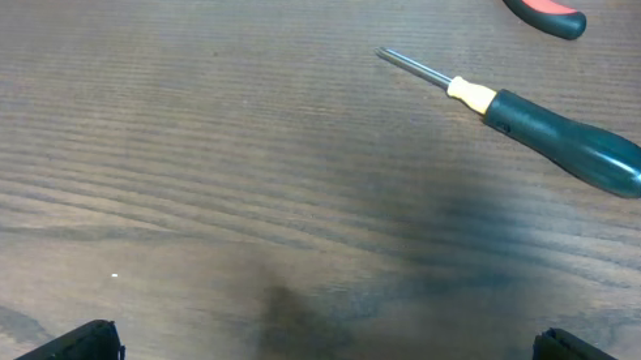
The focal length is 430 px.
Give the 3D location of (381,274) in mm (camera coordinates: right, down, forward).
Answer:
(27, 41, 181)

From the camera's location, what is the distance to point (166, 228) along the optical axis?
0.688ft

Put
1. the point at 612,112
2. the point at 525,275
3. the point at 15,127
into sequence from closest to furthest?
1. the point at 525,275
2. the point at 612,112
3. the point at 15,127

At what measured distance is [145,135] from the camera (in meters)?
0.243

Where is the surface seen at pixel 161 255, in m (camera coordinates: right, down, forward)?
(-0.076, 0.036, 0.203)

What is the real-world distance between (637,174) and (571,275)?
5.0 centimetres

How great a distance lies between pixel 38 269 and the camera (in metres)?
0.209

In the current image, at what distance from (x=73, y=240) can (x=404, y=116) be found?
180 millimetres

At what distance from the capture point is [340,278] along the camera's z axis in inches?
7.22

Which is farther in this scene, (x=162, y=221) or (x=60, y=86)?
(x=60, y=86)

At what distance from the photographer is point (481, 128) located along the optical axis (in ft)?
0.693

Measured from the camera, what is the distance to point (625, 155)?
0.173m

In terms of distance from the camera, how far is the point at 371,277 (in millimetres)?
182

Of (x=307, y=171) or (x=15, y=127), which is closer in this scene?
(x=307, y=171)

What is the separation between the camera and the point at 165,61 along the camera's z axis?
0.889 feet

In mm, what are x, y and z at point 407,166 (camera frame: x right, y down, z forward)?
(43, -6, 206)

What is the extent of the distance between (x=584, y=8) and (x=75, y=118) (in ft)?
0.999

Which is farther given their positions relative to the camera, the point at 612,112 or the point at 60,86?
the point at 60,86

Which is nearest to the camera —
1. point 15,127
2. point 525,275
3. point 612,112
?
point 525,275

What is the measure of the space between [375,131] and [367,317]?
3.75 inches

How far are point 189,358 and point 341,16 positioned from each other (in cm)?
21.0

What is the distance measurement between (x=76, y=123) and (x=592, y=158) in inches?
10.77

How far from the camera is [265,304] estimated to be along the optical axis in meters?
0.183
